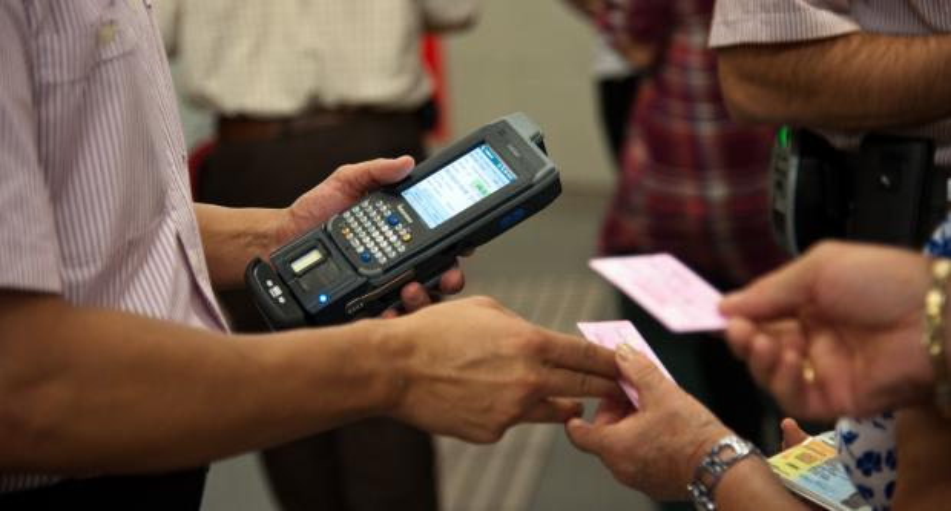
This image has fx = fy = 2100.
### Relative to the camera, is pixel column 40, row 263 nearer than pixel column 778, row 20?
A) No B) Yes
B

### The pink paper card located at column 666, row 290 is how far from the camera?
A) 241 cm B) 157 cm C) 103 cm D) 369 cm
B

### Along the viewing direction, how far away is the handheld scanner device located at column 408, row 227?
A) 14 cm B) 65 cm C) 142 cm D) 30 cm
C

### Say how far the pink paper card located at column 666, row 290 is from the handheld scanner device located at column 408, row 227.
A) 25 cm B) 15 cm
A

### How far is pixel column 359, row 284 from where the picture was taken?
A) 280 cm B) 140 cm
B

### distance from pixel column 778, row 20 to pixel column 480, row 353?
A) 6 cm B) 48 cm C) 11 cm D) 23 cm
B

